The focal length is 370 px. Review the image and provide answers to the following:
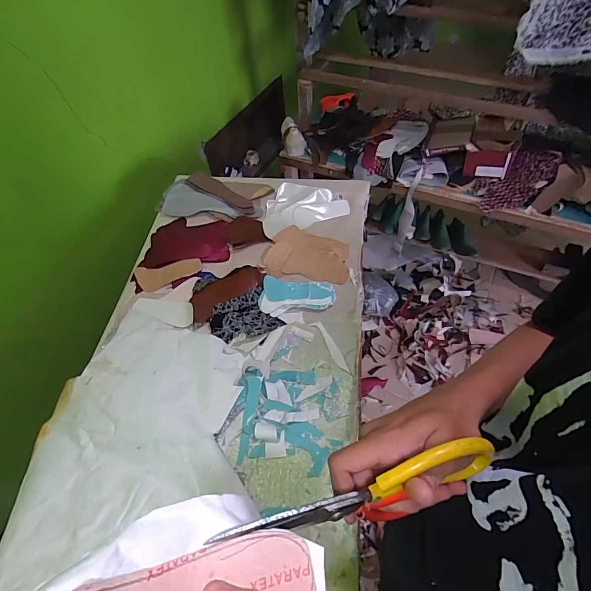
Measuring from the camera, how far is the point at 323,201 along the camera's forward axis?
1.05 metres

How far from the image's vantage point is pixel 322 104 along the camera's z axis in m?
1.51

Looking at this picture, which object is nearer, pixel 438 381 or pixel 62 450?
pixel 62 450

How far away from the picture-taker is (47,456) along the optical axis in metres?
0.72

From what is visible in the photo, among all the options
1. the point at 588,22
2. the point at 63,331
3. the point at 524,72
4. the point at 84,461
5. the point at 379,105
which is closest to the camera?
the point at 84,461

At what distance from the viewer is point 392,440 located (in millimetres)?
278

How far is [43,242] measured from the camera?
3.784 feet

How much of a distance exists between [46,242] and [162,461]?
850 millimetres

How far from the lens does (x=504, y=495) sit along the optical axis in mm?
277

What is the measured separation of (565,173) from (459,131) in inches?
13.81

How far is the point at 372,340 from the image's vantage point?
5.507 ft

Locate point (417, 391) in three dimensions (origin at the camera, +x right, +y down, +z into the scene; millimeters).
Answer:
(505, 396, 1529)

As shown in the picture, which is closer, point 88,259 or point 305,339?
point 305,339

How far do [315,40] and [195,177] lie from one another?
56.5 cm

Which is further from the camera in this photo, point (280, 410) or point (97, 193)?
point (97, 193)

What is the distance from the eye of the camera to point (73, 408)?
75.8 cm

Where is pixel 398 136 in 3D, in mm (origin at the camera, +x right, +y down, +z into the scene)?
(381, -589, 1365)

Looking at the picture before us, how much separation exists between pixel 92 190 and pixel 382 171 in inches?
37.93

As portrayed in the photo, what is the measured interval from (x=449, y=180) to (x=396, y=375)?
80.0 cm

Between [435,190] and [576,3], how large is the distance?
0.56m

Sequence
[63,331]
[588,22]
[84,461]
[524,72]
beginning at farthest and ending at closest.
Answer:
[63,331], [524,72], [588,22], [84,461]

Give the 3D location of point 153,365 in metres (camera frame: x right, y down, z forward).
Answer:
(-0.309, 0.151, 0.803)

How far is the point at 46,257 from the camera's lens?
3.873ft
